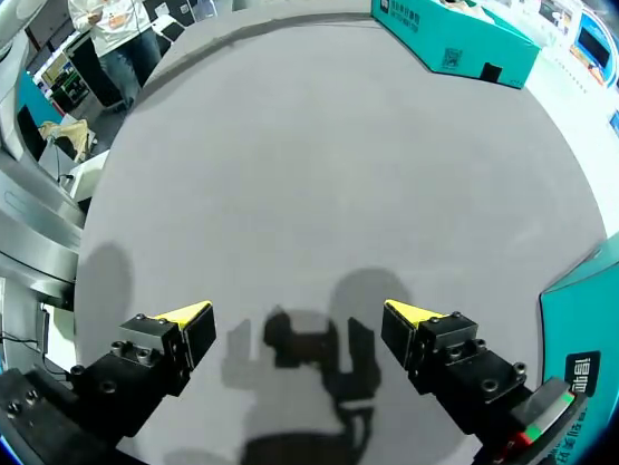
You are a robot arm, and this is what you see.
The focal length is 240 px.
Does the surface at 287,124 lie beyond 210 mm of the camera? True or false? True.
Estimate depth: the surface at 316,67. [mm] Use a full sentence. Relative to the camera, the surface at 316,67 sits at a depth of 332 mm.
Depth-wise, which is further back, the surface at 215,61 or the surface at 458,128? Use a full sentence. Between the surface at 215,61 and the surface at 458,128, the greater distance from the camera belongs to the surface at 215,61.
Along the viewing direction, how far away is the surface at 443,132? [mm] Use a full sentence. The surface at 443,132 is at a depth of 263 mm.
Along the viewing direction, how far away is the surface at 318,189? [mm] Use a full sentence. Along the camera's viewing axis, the surface at 318,189 is 242 mm out.
